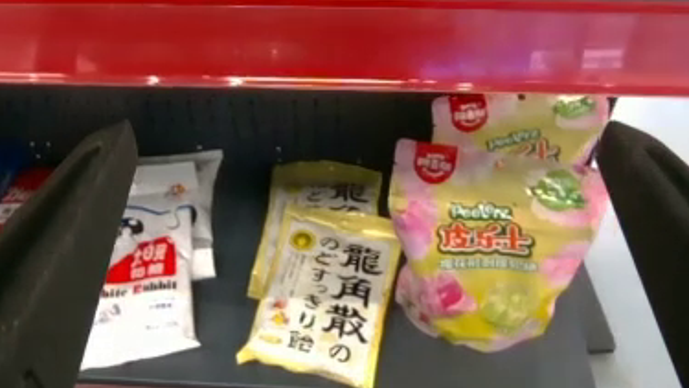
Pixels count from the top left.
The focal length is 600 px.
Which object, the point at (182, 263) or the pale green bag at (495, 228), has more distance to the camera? the point at (182, 263)
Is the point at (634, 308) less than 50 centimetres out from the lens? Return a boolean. false
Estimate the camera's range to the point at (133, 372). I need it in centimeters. about 58.3 centimetres
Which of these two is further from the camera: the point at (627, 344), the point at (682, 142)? the point at (682, 142)
